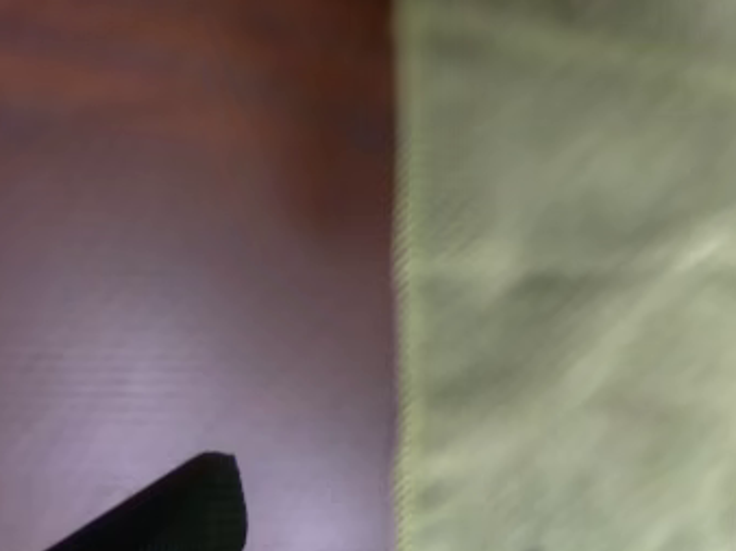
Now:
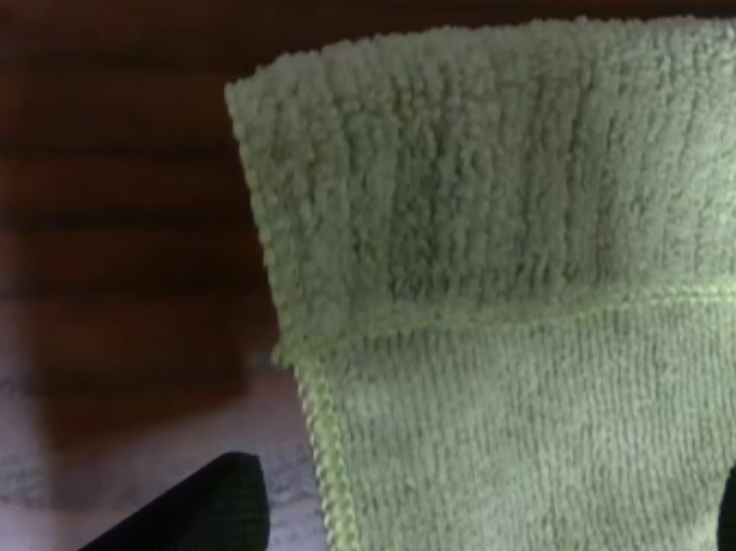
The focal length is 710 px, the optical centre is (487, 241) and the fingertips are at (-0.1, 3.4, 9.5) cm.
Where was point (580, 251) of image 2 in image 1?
[607, 7]
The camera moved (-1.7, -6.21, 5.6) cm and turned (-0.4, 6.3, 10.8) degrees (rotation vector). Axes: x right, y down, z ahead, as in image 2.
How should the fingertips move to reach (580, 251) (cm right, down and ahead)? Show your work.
In image 1: (607, 7)
Lens distortion: small
Corrected for the turn = (607, 7) rotated by (0.4, -6.3, -10.8) degrees = (483, -7)
Disparity in y = -7 - 251 = -258 px
Pixels from centre = -7 - 241 = -248 px
Depth = (focal length × move down - pixels from centre × move ahead) / disparity = (710 × (-6.21) - (-248) × 5.6) / (-258) = (-4409.1 - (-1388.8)) / (-258) = -3020.3 / (-258) = 11.7 cm
Right of the camera = (x - centre x) × depth / focal length = (580 - 487) × 11.7 / 710 = 1.5 cm
Down from the camera = (y - centre y) × depth / focal length = (251 - 241) × 11.7 / 710 = 0.2 cm
Offset = (right, down, depth) - fingertips = (1.5, 0.2, 11.7) - (-0.1, 3.4, 9.5) = (1.6, -3.2, 2.2) cm
Would the fingertips close on that exact spot? no
